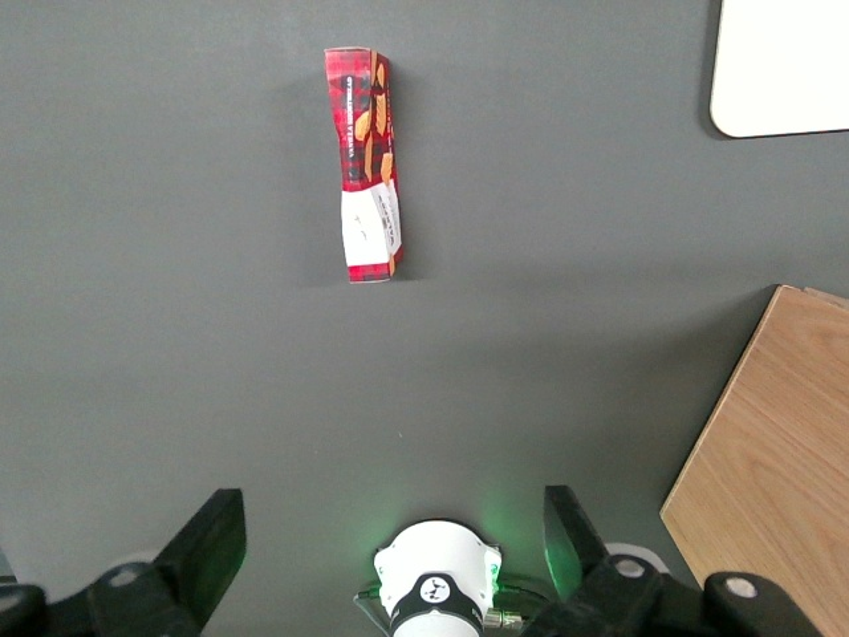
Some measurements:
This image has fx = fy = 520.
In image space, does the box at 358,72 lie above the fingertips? Yes.
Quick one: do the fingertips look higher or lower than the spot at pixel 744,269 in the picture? The fingertips are lower in the picture.
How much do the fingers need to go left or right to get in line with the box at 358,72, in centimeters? Roughly 4.7 cm left for the box at 358,72.
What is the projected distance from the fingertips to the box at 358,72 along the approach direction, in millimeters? Roughly 328 mm.
